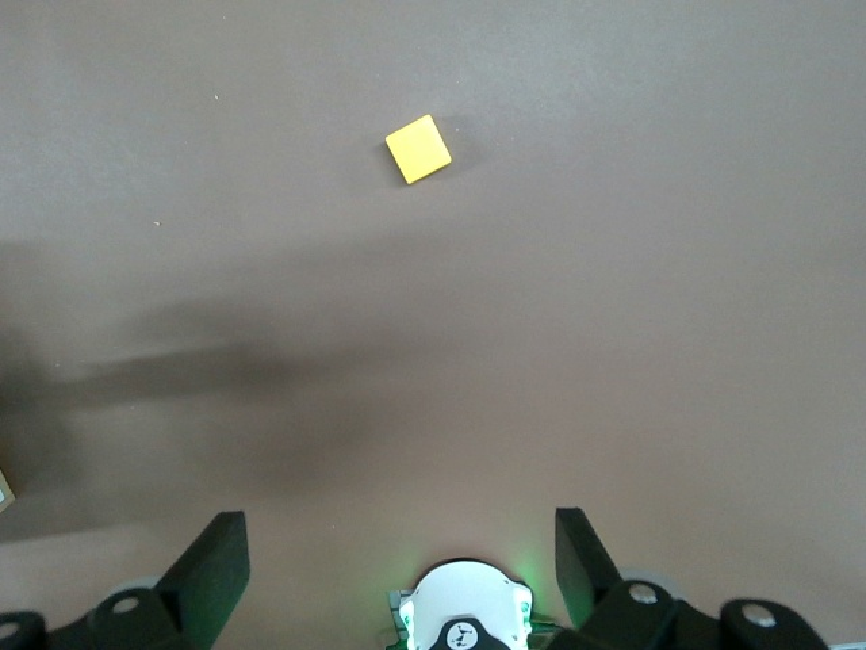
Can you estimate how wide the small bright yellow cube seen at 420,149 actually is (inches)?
1.9 in, roughly.

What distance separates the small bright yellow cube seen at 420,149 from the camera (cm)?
The small bright yellow cube seen at 420,149 sits about 51.6 cm away.

